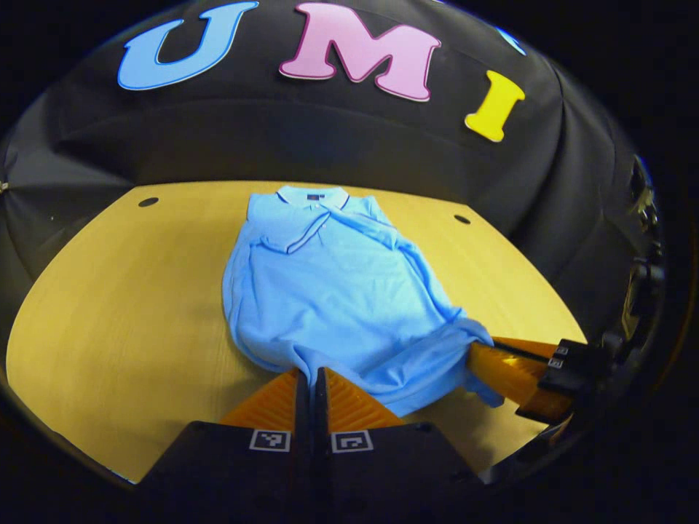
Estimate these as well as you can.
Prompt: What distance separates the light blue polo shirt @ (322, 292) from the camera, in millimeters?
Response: approx. 275 mm

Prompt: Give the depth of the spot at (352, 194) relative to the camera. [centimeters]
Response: approx. 58.4 cm

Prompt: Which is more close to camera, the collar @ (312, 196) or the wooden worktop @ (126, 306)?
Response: the wooden worktop

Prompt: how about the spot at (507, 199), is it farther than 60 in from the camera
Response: no

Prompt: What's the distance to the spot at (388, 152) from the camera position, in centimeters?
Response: approx. 54.0 cm

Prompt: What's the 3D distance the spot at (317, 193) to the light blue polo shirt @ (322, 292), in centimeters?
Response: approx. 33.6 cm

